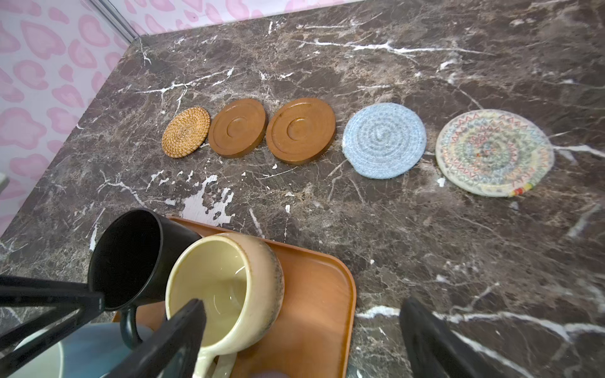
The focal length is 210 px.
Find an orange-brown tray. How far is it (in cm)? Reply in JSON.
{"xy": [314, 294], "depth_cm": 23.8}
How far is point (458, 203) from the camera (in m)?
0.235
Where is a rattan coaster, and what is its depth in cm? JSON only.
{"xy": [186, 132], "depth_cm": 40.1}
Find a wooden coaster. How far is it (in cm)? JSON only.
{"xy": [237, 128], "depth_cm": 36.4}
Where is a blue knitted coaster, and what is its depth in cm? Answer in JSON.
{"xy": [384, 141], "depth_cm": 27.9}
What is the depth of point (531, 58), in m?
0.271
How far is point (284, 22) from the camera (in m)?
0.452
